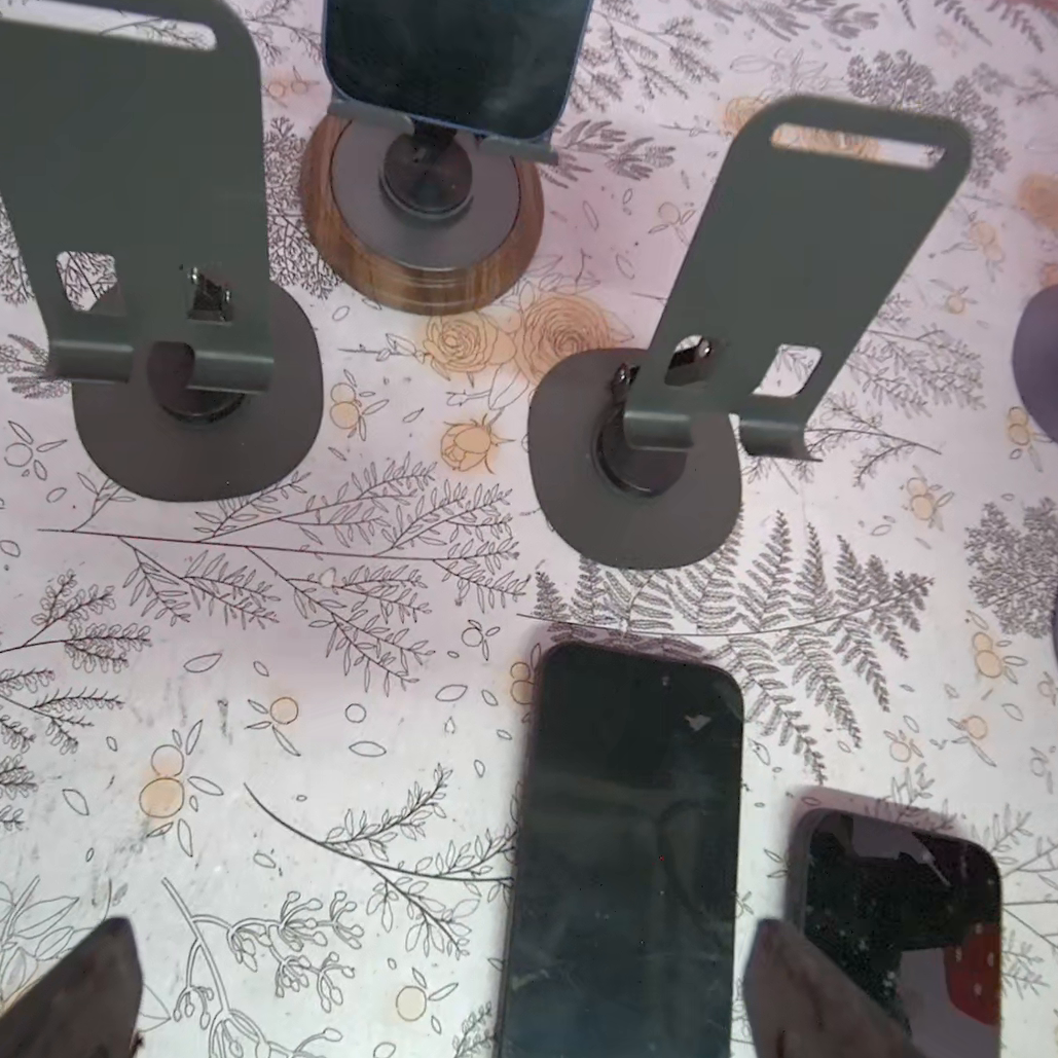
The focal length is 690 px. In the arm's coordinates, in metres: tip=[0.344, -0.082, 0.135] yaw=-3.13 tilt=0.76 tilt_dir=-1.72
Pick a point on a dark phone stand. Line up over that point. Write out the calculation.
Dark phone stand: pixel (121, 126)
Spot straight below the gripper: (379, 857)
Offset right in the picture ≈ -0.064 m
Offset up in the picture ≈ 0.146 m
Picture right, in the arm's axes = (cos(yaw), sin(yaw)) = (cos(-3.13), sin(-3.13)) = (-1.000, -0.012)
Picture up, in the arm's axes = (-sin(yaw), cos(yaw)) = (0.012, -1.000)
Move = offset right × picture right + offset up × picture up = -0.064 × (-1.000, -0.012) + 0.146 × (0.012, -1.000) = (0.066, -0.145) m
Goal = tip + move = (0.344, -0.082) + (0.066, -0.145) = (0.410, -0.227) m
Length of the move = √(0.066² + (-0.145)²) = 0.159 m
Lined up to begin with (within 0.02 m)? 0.159 ≥ 0.02, so no
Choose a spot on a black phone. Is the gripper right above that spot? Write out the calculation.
Black phone: pixel (889, 894)
Spot straight below the gripper: (379, 857)
Offset right in the picture ≈ 0.169 m
Offset up in the picture ≈ -0.014 m
Picture right, in the arm's axes = (cos(yaw), sin(yaw)) = (cos(-3.13), sin(-3.13)) = (-1.000, -0.012)
Picture up, in the arm's axes = (-sin(yaw), cos(yaw)) = (0.012, -1.000)
Move = offset right × picture right + offset up × picture up = 0.169 × (-1.000, -0.012) + (-0.014) × (0.012, -1.000) = (-0.169, 0.012) m
Goal = tip + move = (0.344, -0.082) + (-0.169, 0.012) = (0.175, -0.070) m
Length of the move = √((-0.169)² + 0.012²) = 0.169 m
Lined up (within 0.02 m)? 0.169 ≥ 0.02, so no
